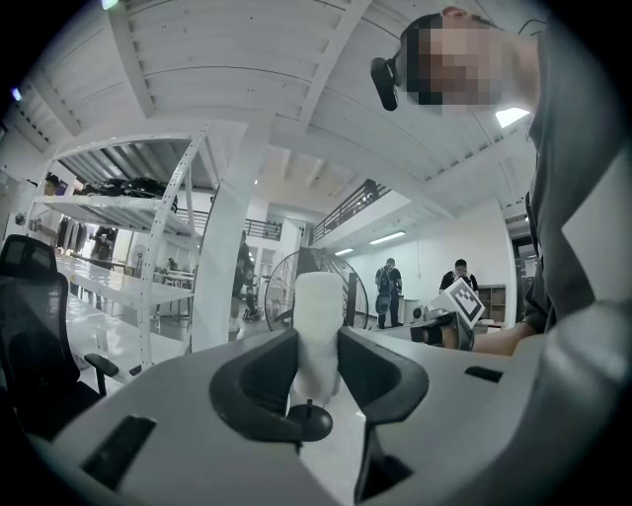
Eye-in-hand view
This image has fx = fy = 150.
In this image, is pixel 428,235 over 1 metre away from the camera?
yes
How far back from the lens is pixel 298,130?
about 1.32 metres
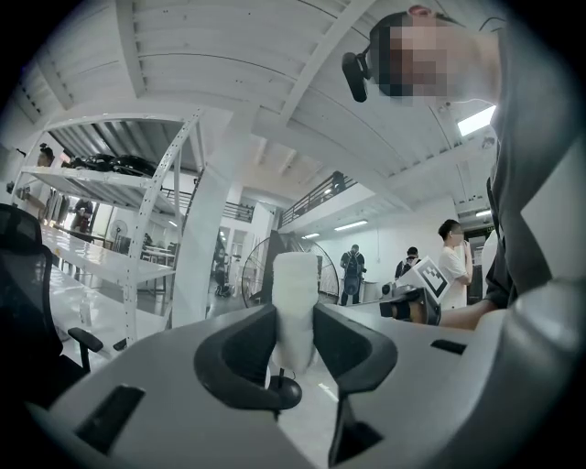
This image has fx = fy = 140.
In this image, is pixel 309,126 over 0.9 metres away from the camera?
yes
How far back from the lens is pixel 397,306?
about 0.15 metres
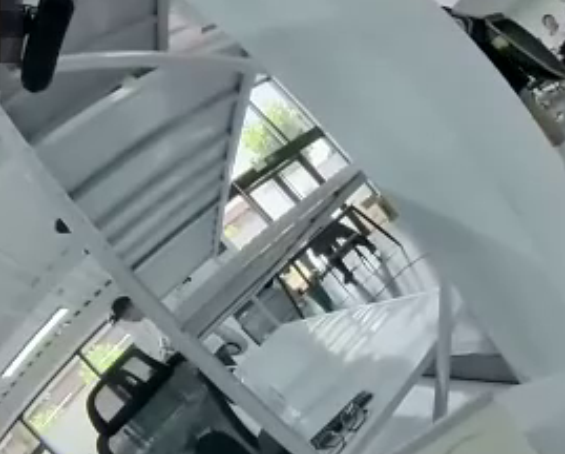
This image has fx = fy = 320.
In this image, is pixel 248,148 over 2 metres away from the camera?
yes
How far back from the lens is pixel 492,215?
about 0.44 metres
